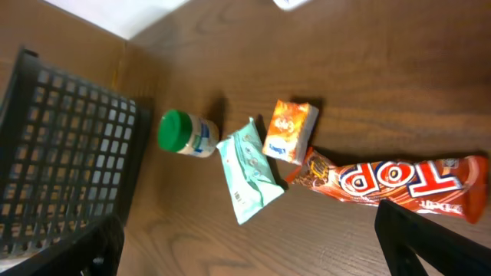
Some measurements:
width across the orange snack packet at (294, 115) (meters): 0.050
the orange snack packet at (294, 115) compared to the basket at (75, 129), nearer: orange snack packet
